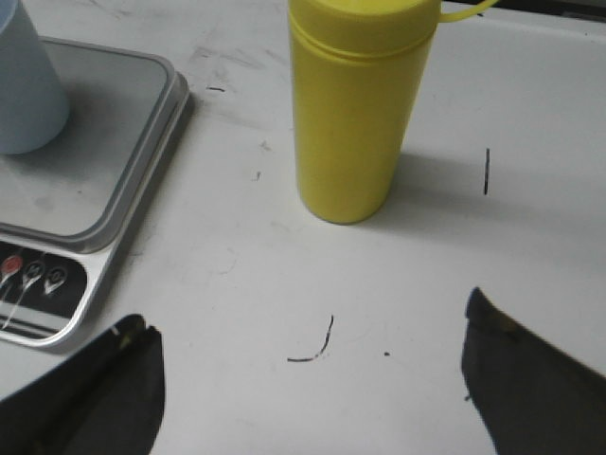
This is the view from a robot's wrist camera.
Straight-line range from the fingertips to the cup at (34,106): 9.2 inches.
The side offset from the fingertips to the scale at (72,193) works out to 5.5 inches to the left.
The distance from the camera to the scale at (72,193) comes out to 10.9 inches.
